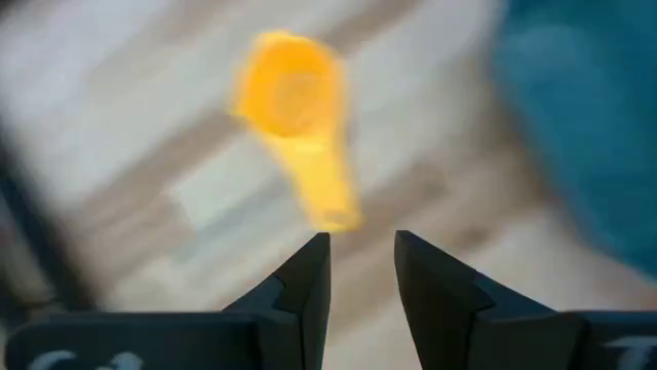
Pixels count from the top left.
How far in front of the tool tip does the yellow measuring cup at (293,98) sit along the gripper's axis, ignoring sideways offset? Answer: about 17.3 cm
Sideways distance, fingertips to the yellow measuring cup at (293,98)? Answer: 4.1 cm to the left
